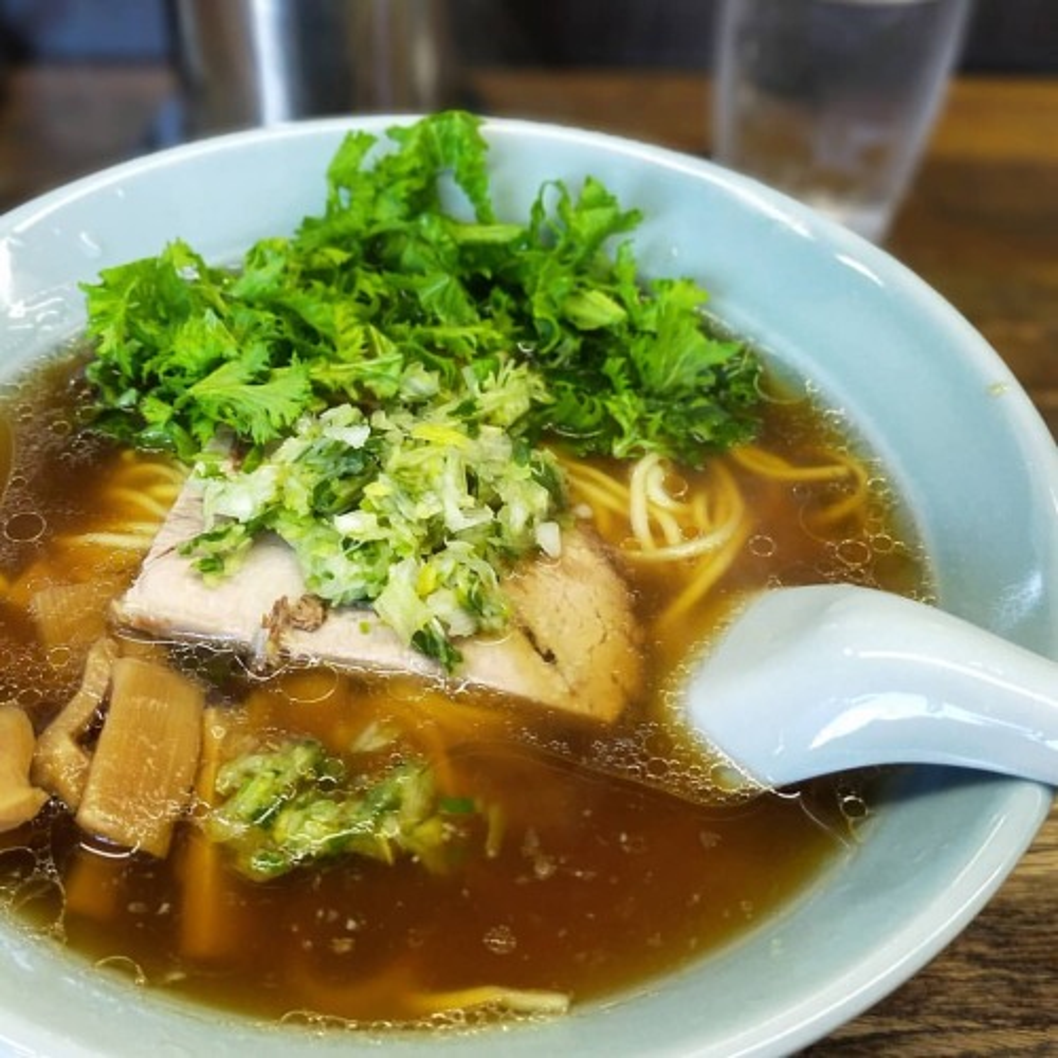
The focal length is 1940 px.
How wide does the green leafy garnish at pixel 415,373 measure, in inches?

From the image, the width of the green leafy garnish at pixel 415,373 is estimated at 4.5 inches.

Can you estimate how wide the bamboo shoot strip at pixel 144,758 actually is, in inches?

The breadth of the bamboo shoot strip at pixel 144,758 is about 0.6 inches.

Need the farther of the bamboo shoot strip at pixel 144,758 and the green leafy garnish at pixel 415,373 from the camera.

As for the bamboo shoot strip at pixel 144,758 and the green leafy garnish at pixel 415,373, the farther away is the green leafy garnish.

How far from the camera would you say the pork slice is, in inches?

Measured from the camera, the pork slice is 12.3 inches away.

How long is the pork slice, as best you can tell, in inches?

The object referred to as the pork slice is roughly 3.3 inches long.

